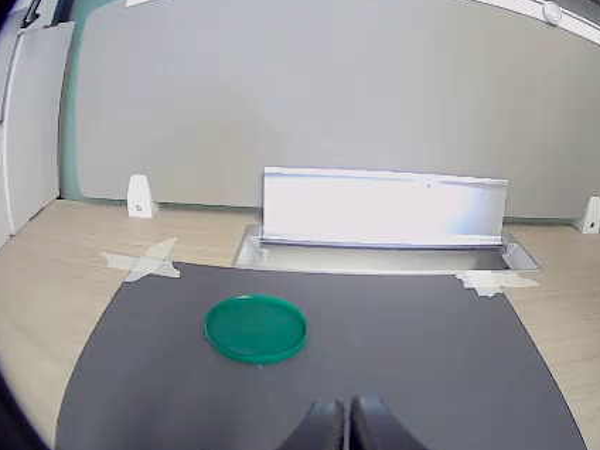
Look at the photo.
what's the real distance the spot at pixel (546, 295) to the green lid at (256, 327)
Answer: 30.1 centimetres
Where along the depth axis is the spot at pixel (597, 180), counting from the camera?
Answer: 47.0 centimetres
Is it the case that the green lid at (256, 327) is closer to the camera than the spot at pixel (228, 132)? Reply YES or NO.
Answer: YES
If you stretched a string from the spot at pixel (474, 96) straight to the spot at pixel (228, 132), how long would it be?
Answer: 31.1 centimetres
